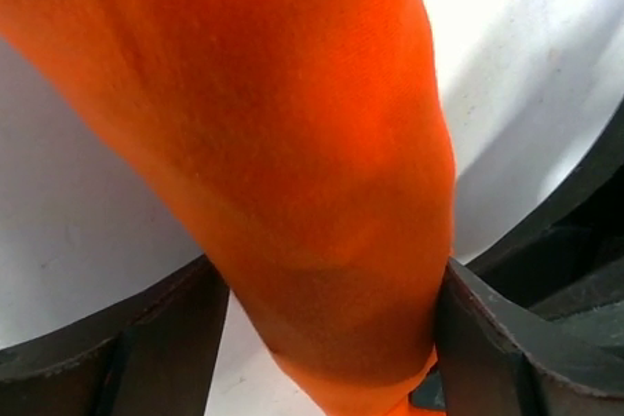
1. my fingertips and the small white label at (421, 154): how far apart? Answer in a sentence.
I don't see a small white label.
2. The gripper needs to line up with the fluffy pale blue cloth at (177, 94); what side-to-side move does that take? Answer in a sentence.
I don't see the fluffy pale blue cloth anywhere in the frame.
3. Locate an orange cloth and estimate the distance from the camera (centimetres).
(255, 101), 9.0 cm
